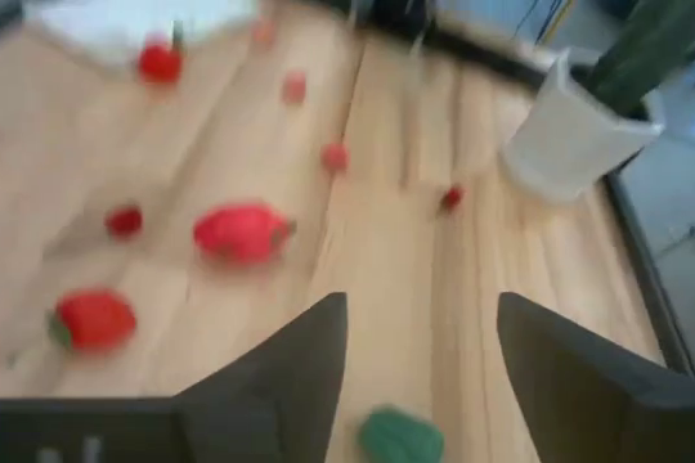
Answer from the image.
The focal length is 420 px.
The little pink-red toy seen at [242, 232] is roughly 5 cm across.
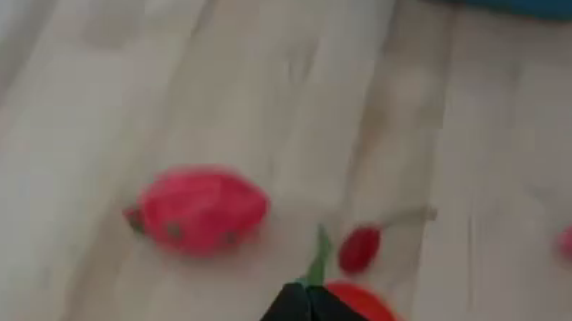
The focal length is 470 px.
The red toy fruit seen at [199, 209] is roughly 5 cm across.
